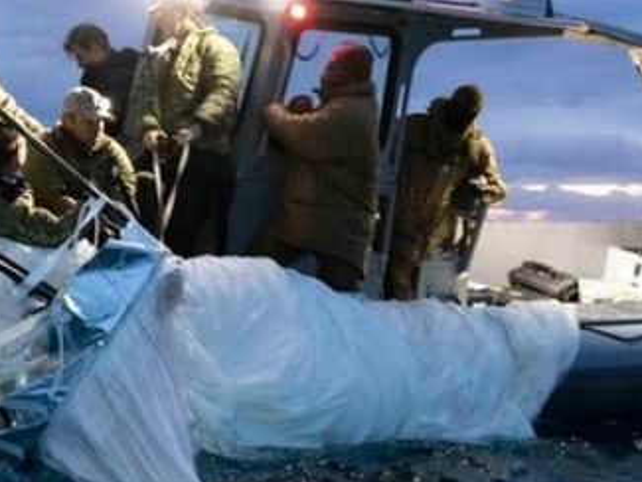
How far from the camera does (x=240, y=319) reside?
6.74 m

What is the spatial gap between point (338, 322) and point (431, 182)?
60.9 inches

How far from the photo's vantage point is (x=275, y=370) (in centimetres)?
675

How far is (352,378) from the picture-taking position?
703 cm

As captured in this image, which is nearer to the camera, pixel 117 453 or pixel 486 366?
pixel 117 453

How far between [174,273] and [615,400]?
3.39 metres

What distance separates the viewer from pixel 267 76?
7.75 m

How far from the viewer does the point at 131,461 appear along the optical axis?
5.62m

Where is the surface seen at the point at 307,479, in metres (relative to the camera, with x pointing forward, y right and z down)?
(6.58, -0.08, 1.18)

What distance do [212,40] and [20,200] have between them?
1808 millimetres

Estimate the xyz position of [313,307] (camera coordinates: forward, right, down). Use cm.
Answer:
(703, -5, 35)

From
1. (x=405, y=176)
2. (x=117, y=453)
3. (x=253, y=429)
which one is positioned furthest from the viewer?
(x=405, y=176)

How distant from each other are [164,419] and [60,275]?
84cm

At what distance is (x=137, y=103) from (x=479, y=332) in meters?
2.41

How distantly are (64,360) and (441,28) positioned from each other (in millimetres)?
3697

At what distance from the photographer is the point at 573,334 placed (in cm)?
810

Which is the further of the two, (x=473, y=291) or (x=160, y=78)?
(x=473, y=291)

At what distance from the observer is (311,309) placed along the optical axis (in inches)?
276

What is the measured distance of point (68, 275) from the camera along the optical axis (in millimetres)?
6006

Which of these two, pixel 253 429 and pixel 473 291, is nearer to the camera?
pixel 253 429

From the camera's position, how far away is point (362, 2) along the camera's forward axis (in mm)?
7828

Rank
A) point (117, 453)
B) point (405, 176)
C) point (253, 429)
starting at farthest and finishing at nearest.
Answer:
1. point (405, 176)
2. point (253, 429)
3. point (117, 453)

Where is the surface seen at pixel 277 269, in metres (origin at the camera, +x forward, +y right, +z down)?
(7.03, -0.24, 0.15)
